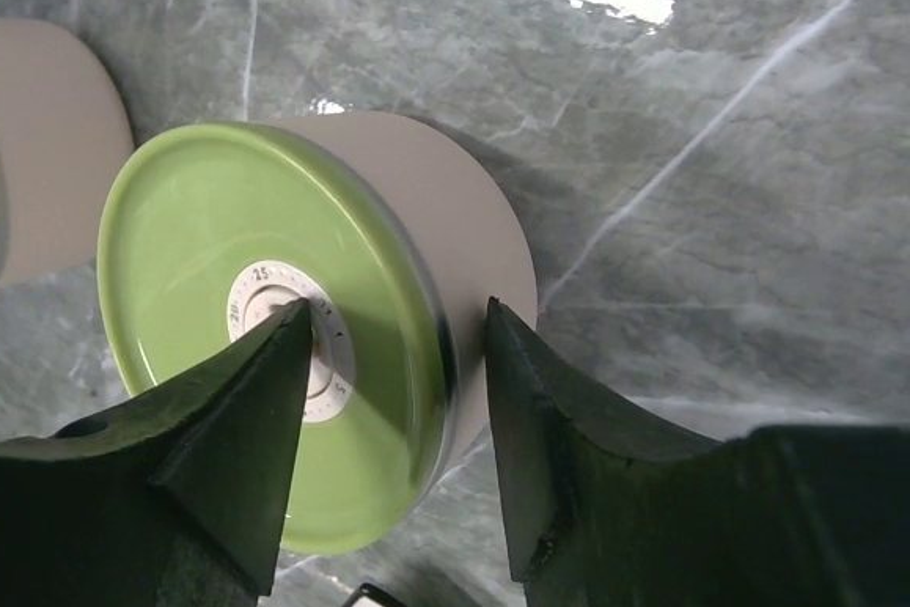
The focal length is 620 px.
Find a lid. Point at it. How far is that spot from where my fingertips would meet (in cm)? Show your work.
Where the fingertips would meet: at (396, 315), depth ~ 14.9 cm
Lid: at (234, 219), depth ~ 15.3 cm
Ahead = object depth - fingertip depth = 15.3 - 14.9 = 0.4 cm
Right of the fingertips ~ -4.0 cm
Down from the fingertips ~ -2.3 cm
Distance = sqrt(ahead**2 + right**2 + down**2) = sqrt(0.4**2 + (-4.0)**2 + (-2.3)**2) = 4.6 cm
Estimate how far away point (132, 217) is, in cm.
17.3
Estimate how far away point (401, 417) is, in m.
0.137
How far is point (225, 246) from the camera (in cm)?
15.8
